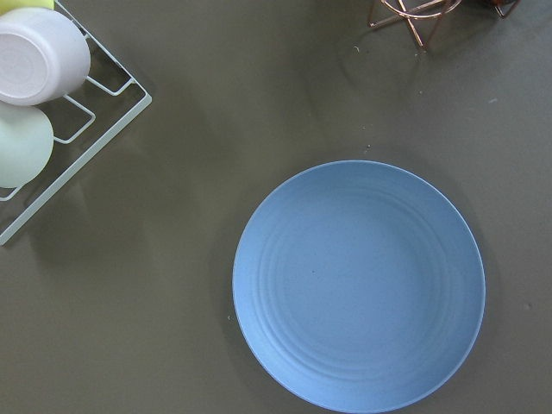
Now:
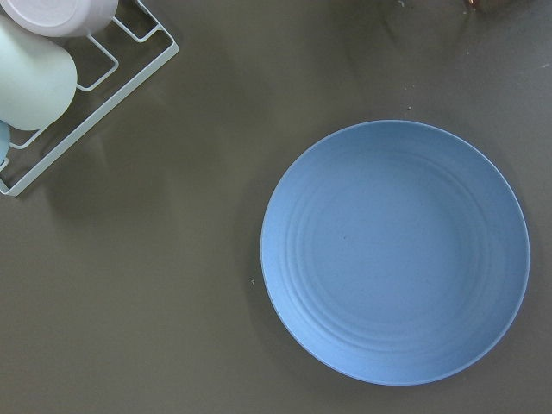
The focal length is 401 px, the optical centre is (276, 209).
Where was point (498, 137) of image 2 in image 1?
[453, 170]
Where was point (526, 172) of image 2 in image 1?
[481, 201]
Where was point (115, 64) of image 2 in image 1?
[91, 117]
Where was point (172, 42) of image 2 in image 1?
[145, 94]
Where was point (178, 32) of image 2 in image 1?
[151, 83]
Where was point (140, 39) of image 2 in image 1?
[114, 92]
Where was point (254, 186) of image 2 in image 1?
[226, 226]
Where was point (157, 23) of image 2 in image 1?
[130, 77]
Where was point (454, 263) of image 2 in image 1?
[418, 291]
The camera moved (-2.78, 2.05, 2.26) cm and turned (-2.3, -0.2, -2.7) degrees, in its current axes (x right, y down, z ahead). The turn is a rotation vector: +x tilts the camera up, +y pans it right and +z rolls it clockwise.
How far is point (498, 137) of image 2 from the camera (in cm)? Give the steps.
Match in image 1: (453, 170)
Lens distortion: small
With the camera's turn undone = (453, 170) rotated by (2.3, 0.2, 2.7) degrees = (457, 162)
Shift in x = 457 - 498 = -41 px
Pixels from centre = 457 - 276 = 181 px
Depth = (focal length · move right - pixels from centre · move ahead) / shift = (401 · (-2.78) - 181 · 2.26) / (-41) = (-1114.78 - 409.06) / (-41) = -1523.84 / (-41) = 37.2 cm
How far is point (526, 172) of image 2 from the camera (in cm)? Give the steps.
Match in image 1: (481, 201)
Lens distortion: small
With the camera's turn undone = (481, 201) rotated by (2.3, 0.2, 2.7) degrees = (484, 195)
Shift in x = 484 - 526 = -42 px
Pixels from centre = 484 - 276 = 208 px
Depth = (focal length · move right - pixels from centre · move ahead) / shift = (401 · (-2.78) - 208 · 2.26) / (-42) = (-1114.78 - 470.08) / (-42) = -1584.86 / (-42) = 37.7 cm
